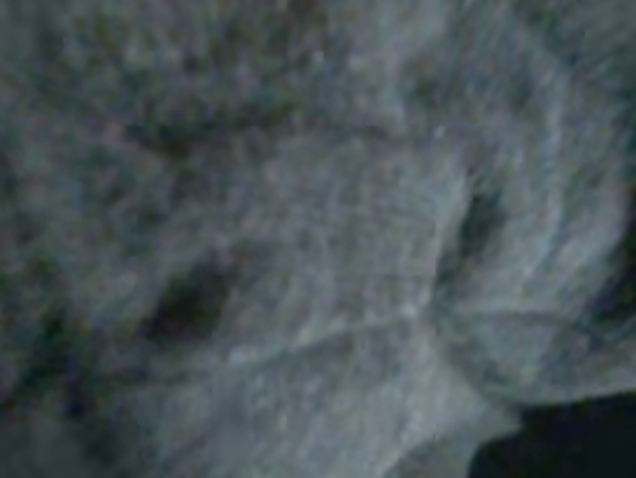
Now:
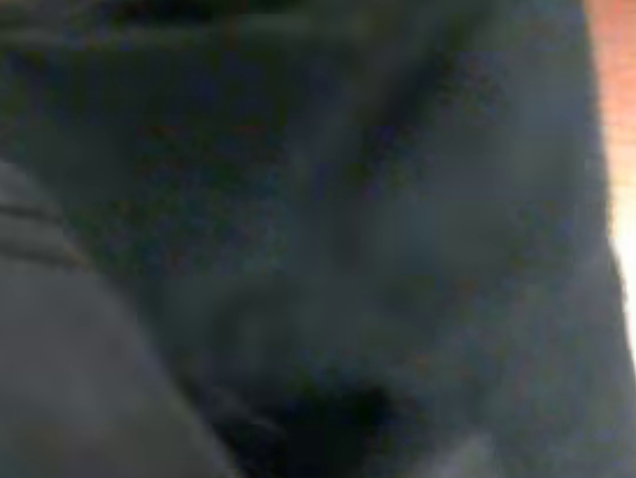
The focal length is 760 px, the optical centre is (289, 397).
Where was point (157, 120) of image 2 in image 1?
out of view
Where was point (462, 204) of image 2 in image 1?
out of view
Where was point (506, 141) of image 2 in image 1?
out of view
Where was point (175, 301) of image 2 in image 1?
out of view
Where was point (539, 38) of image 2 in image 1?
out of view
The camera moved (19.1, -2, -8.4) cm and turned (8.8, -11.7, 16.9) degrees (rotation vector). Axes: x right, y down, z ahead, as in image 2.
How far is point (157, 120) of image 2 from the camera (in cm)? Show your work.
Match in image 1: out of view, so can't triangulate
Depth by eye ≈ 16.6 cm
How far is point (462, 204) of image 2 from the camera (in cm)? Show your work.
Match in image 1: out of view, so can't triangulate
Depth by eye ≈ 18.2 cm
